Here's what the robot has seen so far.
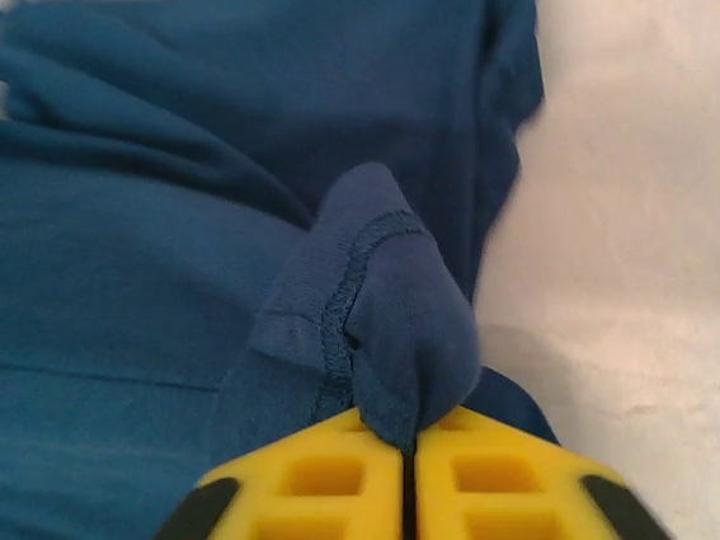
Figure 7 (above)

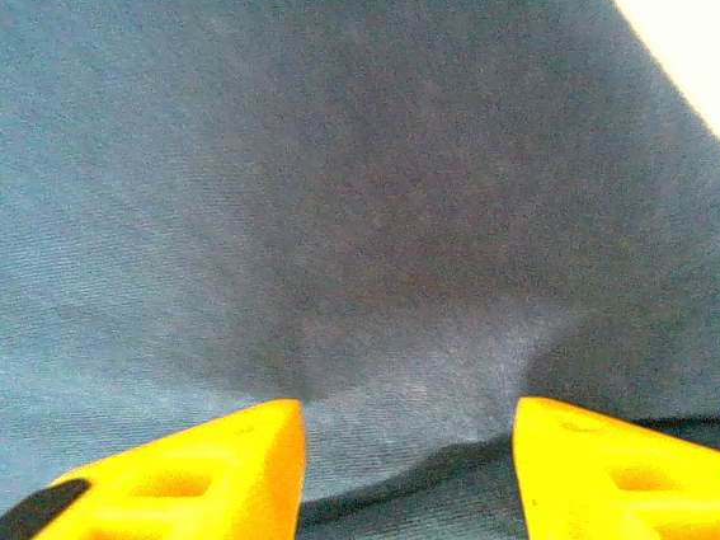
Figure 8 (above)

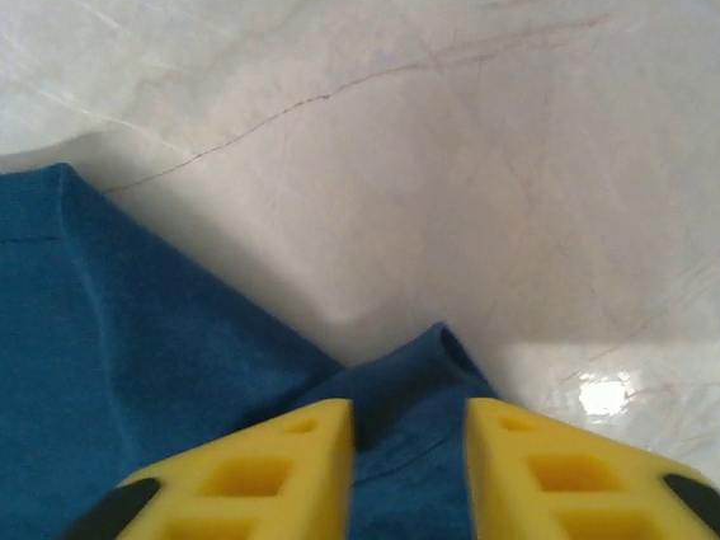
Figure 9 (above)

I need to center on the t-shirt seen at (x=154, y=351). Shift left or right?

left

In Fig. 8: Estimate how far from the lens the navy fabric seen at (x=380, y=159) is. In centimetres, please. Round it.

8 centimeters

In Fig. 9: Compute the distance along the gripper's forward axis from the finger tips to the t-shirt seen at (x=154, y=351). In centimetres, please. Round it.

2 centimeters

